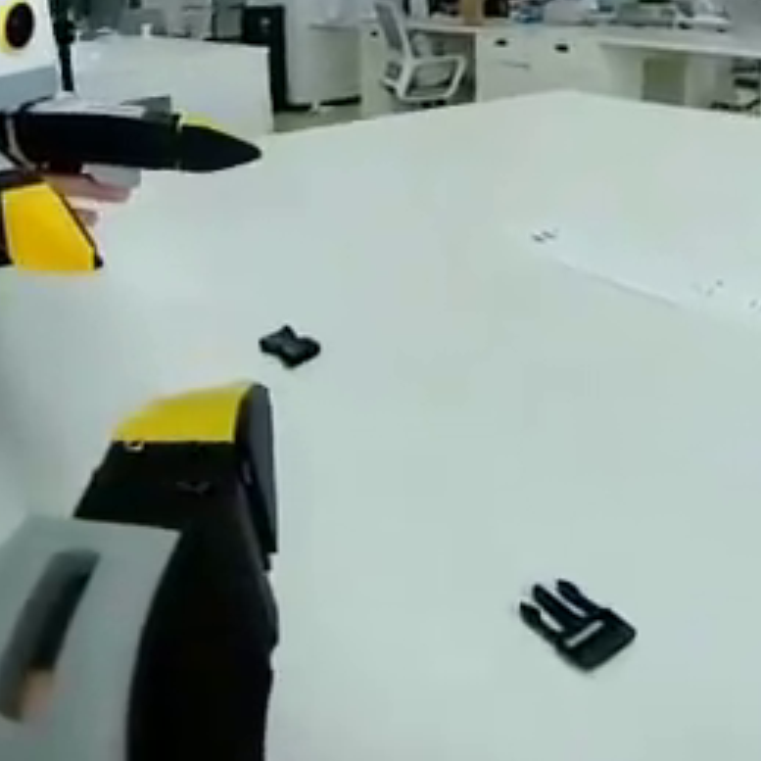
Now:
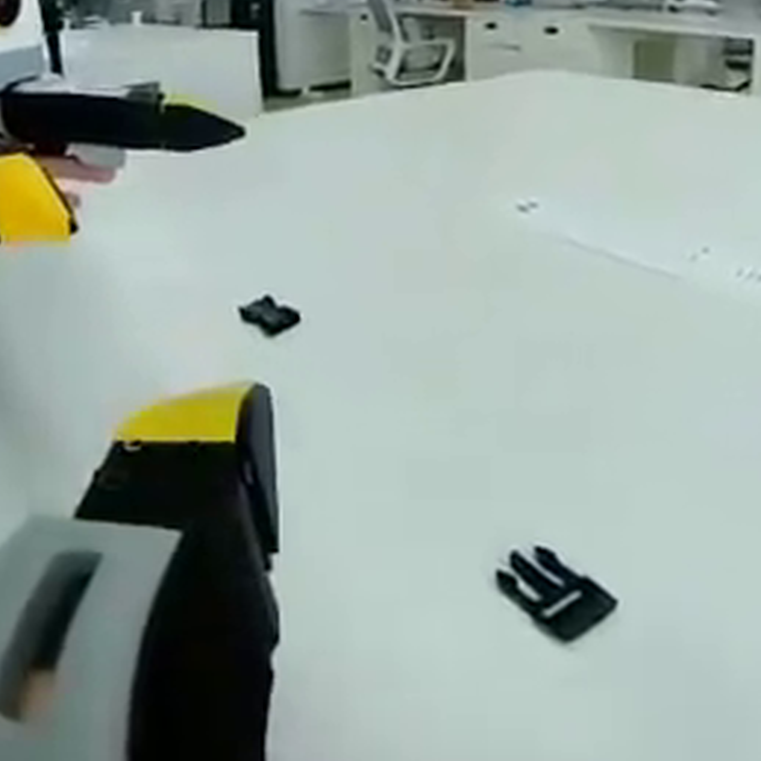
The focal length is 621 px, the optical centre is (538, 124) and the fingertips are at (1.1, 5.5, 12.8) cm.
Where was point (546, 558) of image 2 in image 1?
[568, 591]
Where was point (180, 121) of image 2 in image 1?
[196, 142]
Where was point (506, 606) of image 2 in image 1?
[529, 636]
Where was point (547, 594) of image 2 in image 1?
[570, 625]
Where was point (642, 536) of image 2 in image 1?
[654, 565]
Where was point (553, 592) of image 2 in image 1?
[576, 623]
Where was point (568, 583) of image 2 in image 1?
[590, 614]
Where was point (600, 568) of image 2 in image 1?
[617, 600]
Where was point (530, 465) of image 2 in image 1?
[547, 498]
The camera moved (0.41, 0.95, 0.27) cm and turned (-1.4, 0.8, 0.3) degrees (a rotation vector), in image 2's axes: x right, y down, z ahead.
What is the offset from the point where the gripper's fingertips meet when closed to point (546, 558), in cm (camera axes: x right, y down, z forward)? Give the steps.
Match in image 1: (568, 591)
Lens distortion: too large to triangulate
Estimated depth ≈ 14.8 cm
Right of the camera ≈ 0.2 cm
Down from the camera ≈ 12.6 cm
From the fingertips = (right, down, depth) - fingertips = (0.2, 12.6, 14.8) - (1.1, 5.5, 12.8) = (-0.9, 7.1, 2.0) cm
Between the fingers? no
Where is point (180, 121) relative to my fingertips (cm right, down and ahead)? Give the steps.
Match in image 1: (196, 142)
Lens distortion: too large to triangulate
Estimated depth ≈ 29.3 cm
Right of the camera ≈ -19.1 cm
Down from the camera ≈ -0.1 cm
From the fingertips = (right, down, depth) - fingertips = (-19.1, -0.1, 29.3) - (1.1, 5.5, 12.8) = (-20.2, -5.6, 16.5) cm
Between the fingers? no
